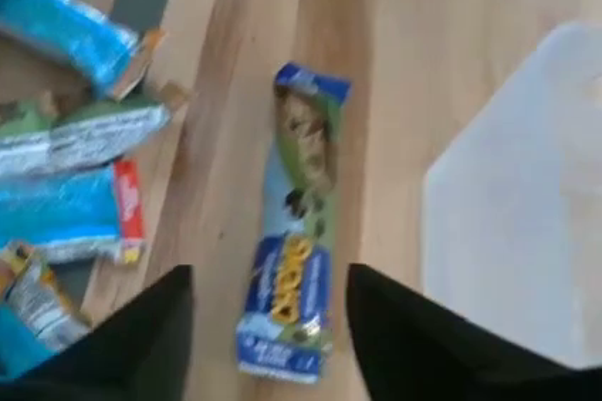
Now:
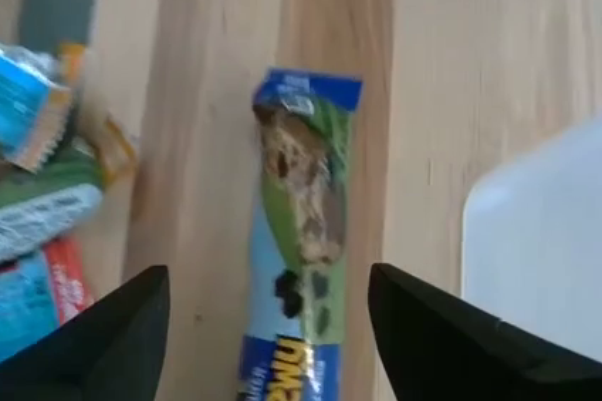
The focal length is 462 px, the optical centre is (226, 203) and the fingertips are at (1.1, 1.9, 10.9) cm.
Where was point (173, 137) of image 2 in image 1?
[211, 112]
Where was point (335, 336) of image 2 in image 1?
[328, 240]
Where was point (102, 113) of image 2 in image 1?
[165, 80]
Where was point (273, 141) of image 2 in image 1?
[286, 108]
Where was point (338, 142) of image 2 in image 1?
[332, 116]
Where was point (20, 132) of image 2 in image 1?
[112, 76]
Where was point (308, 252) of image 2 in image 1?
[310, 178]
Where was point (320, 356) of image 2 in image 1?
[317, 251]
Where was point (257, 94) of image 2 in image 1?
[277, 78]
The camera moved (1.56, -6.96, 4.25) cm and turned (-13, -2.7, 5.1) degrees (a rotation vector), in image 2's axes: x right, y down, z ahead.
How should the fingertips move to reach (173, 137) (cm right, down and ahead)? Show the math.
Same point in image 1: (211, 112)
Lens distortion: small
With the camera's turn undone = (211, 112) rotated by (13, 2.7, -5.1) degrees = (219, -3)
Parallax in y = -3 - 137 = -140 px
Pixels from centre = -3 - 203 = -206 px
Depth = (focal length * move down - pixels from centre * move ahead) / parallax = (462 * (-6.96) - (-206) * 4.25) / (-140) = (-3215.52 - (-875.5)) / (-140) = -2340.02 / (-140) = 16.7 cm
Right of the camera = (x - centre x) * depth / focal length = (173 - 226) * 16.7 / 462 = -1.9 cm
Down from the camera = (y - centre y) * depth / focal length = (137 - 203) * 16.7 / 462 = -2.4 cm
From the fingertips = (right, down, depth) - fingertips = (-1.9, -2.4, 16.7) - (1.1, 1.9, 10.9) = (-3.0, -4.3, 5.8) cm
Between the fingers? no
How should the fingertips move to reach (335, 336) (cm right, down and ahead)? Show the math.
Same point in image 1: (328, 240)
Lens distortion: small
With the camera's turn undone = (328, 240) rotated by (13, 2.7, -5.1) degrees = (351, 124)
Parallax in y = 124 - 336 = -212 px
Pixels from centre = 124 - 203 = -79 px
Depth = (focal length * move down - pixels from centre * move ahead) / parallax = (462 * (-6.96) - (-79) * 4.25) / (-212) = (-3215.52 - (-335.75)) / (-212) = -2879.77 / (-212) = 13.6 cm
Right of the camera = (x - centre x) * depth / focal length = (335 - 226) * 13.6 / 462 = 3.2 cm
Down from the camera = (y - centre y) * depth / focal length = (336 - 203) * 13.6 / 462 = 3.9 cm
From the fingertips = (right, down, depth) - fingertips = (3.2, 3.9, 13.6) - (1.1, 1.9, 10.9) = (2.1, 2.0, 2.7) cm
Between the fingers? no
